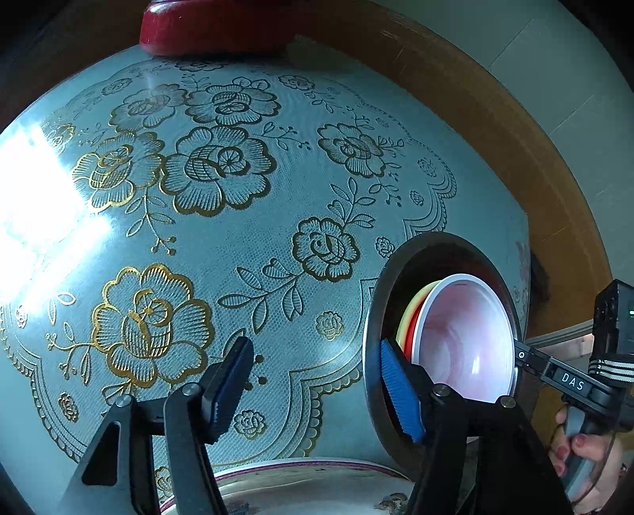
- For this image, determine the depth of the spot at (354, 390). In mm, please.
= 160
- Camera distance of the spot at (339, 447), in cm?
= 14.2
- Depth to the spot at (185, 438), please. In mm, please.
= 50
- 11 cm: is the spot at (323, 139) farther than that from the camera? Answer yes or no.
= yes
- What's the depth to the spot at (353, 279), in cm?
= 19.0
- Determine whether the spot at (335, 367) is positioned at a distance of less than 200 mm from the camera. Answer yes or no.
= yes
